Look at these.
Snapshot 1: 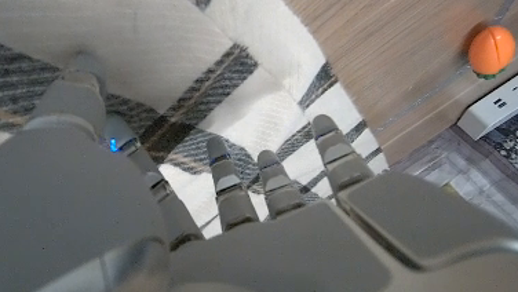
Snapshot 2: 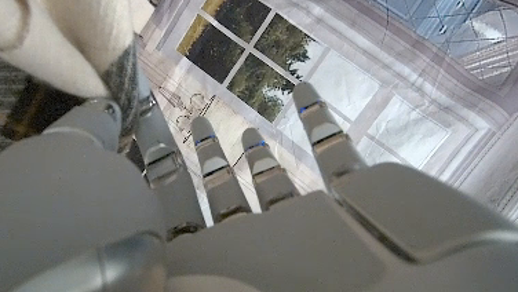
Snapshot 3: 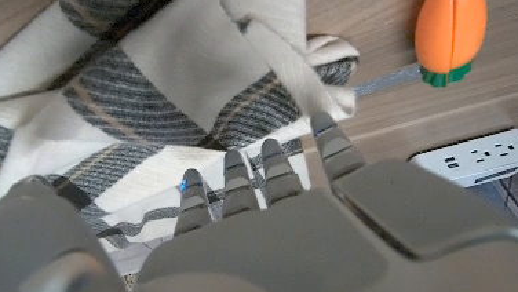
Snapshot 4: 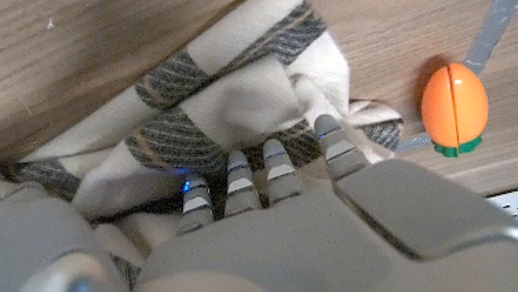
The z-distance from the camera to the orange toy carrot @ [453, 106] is 23.5 centimetres.
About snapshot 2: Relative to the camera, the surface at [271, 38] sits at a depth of 61.4 centimetres.
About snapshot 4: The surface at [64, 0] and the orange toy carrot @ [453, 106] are 24.6 centimetres apart.
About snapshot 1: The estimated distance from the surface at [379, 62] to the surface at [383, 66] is 0.9 centimetres.
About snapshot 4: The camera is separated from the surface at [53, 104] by 17.0 centimetres.
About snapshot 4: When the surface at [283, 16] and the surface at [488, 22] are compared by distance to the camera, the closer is the surface at [283, 16].
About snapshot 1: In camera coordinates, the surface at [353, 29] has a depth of 18.4 centimetres.
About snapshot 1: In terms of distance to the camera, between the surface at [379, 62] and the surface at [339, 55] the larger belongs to the surface at [379, 62].
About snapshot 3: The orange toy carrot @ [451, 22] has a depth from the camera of 21.5 centimetres.
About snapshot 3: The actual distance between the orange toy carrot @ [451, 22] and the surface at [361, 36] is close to 5.2 centimetres.
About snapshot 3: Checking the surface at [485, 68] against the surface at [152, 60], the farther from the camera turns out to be the surface at [485, 68].
